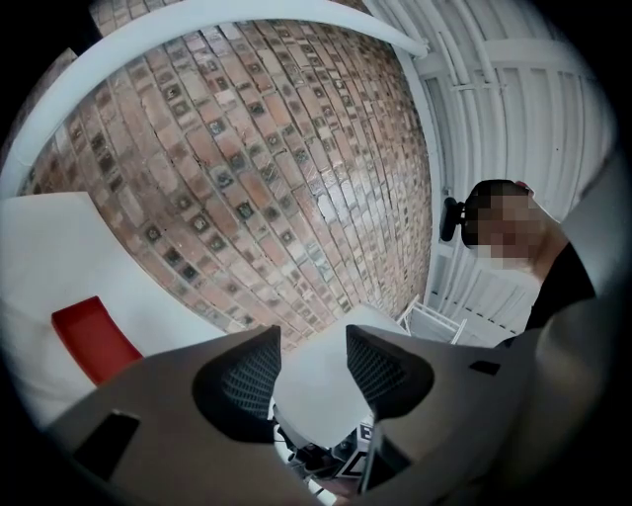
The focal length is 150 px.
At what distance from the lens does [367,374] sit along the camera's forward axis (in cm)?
7.0

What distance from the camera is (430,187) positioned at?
3.376 ft

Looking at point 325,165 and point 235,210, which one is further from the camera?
point 325,165

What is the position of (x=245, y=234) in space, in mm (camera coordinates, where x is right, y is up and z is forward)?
(-209, 47, 436)

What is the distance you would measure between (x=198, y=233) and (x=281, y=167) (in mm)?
318

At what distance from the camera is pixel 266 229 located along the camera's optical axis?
0.467 meters

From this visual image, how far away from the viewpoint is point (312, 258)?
1.967ft

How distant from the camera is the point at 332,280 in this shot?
0.701m

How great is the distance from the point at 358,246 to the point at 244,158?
61.2 centimetres

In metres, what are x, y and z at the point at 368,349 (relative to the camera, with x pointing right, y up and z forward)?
(0.031, -0.056, 0.072)

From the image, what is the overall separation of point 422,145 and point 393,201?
589 mm

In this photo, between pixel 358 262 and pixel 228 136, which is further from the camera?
pixel 358 262

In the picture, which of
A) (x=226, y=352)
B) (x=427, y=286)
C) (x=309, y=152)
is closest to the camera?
(x=226, y=352)

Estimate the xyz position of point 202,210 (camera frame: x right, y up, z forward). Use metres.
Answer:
(-0.304, 0.108, 0.351)

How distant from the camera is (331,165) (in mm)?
518

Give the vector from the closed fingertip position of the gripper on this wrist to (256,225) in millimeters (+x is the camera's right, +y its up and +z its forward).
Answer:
(-186, 129, 336)

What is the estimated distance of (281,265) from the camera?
536mm

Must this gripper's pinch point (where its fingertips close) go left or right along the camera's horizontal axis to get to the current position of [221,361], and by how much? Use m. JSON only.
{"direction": "left", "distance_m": 0.046}

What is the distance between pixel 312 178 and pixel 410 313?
1.945 m

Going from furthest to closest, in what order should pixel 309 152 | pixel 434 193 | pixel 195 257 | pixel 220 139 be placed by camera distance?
pixel 434 193 → pixel 309 152 → pixel 195 257 → pixel 220 139

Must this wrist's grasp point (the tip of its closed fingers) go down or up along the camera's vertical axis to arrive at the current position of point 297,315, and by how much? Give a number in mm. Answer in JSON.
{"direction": "down", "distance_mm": 251}

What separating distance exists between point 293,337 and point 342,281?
0.379 metres

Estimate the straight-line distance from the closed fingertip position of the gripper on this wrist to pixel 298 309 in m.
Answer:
0.583

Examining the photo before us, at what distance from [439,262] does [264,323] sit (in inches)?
108.13

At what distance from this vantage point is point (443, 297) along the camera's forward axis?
189.6 centimetres

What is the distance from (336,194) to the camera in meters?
0.568
